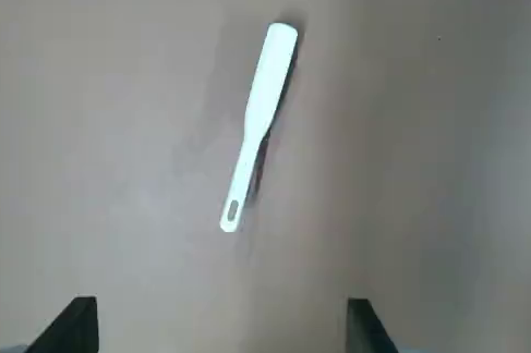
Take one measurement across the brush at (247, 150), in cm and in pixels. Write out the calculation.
Physical size ≈ 27.6 cm
Opposite edges: (224, 230), (285, 24)
Size in pixels = √((285 - 224)² + (230 - 24)²) = 215 px
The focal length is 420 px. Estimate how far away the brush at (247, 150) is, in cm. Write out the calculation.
Depth = focal length · physical size / size in pixels = 420 · 27.6 / 215 = 53.9 cm
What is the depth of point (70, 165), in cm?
62.2
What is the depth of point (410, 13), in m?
0.571
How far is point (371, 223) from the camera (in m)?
0.622
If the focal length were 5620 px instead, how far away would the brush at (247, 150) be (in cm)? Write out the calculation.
Depth = focal length · physical size / size in pixels = 5620 · 27.6 / 215 = 721.5 cm
